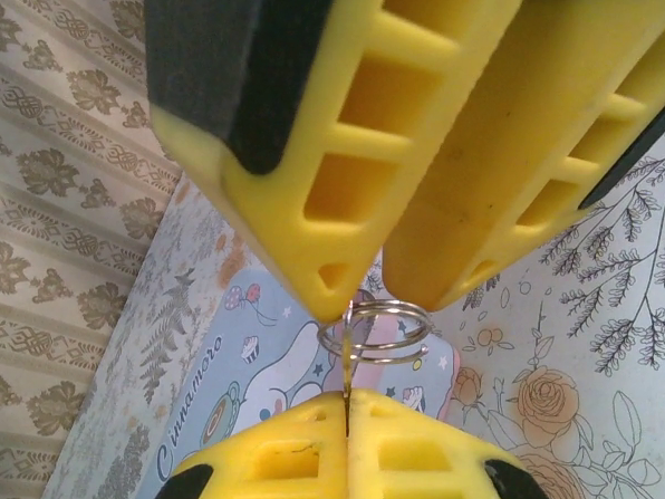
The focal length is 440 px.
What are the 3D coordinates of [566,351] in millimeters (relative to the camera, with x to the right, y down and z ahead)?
(104, 45, 190)

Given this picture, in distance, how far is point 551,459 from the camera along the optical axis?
176 mm

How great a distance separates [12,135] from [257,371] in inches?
22.00

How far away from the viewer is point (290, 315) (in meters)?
0.216

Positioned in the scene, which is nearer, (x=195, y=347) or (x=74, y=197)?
(x=195, y=347)

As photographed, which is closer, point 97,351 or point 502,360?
point 502,360

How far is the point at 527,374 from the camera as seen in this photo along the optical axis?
0.197 meters

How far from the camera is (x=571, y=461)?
0.560 feet

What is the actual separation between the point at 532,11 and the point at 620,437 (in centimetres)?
16.9

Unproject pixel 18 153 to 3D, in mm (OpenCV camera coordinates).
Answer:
(-410, -125, 571)

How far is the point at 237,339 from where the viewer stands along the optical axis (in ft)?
0.784

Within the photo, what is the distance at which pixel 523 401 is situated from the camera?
19.4 centimetres

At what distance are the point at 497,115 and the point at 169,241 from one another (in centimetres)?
60.0

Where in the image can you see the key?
[345,372]

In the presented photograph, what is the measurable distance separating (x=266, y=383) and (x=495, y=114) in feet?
0.569

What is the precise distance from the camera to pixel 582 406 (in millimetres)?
176

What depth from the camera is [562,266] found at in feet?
0.682

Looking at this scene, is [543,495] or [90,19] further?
[90,19]
